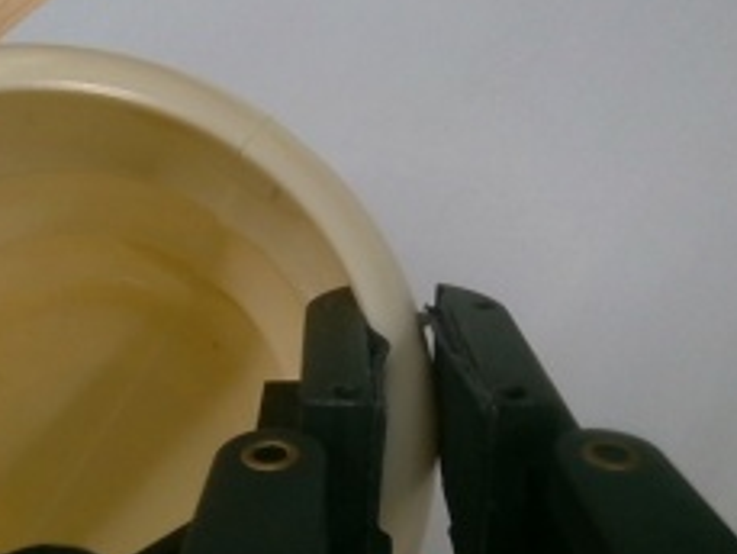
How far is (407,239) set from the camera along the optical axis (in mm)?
209

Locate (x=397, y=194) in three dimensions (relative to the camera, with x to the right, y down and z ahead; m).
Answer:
(0.008, -0.025, 0.215)

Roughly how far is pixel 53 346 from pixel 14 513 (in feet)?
0.123

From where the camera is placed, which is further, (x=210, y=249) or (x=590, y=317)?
(x=590, y=317)

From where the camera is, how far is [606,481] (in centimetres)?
6.7

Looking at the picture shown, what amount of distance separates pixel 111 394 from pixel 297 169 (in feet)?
0.276

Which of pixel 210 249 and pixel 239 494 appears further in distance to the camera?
pixel 210 249

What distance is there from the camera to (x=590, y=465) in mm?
69

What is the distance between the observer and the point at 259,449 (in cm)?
7.1

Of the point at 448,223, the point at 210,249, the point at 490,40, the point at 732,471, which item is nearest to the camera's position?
the point at 210,249

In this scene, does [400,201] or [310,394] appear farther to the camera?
[400,201]

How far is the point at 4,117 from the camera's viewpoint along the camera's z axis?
106 millimetres

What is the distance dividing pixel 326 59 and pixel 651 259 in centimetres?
12.2

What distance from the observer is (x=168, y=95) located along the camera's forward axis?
0.105m

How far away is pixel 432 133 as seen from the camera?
22.5cm

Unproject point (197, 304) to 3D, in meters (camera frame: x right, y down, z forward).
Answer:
(-0.040, 0.006, 0.161)

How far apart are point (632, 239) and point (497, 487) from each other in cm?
14.9

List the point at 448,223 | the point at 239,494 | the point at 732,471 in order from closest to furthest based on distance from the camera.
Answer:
the point at 239,494 < the point at 732,471 < the point at 448,223

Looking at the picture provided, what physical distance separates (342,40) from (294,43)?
0.055 feet

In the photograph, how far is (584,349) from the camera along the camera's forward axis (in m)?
0.193

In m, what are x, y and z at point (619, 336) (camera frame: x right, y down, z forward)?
(0.068, 0.016, 0.194)

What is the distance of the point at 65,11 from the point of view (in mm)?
251

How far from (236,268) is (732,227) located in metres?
0.148
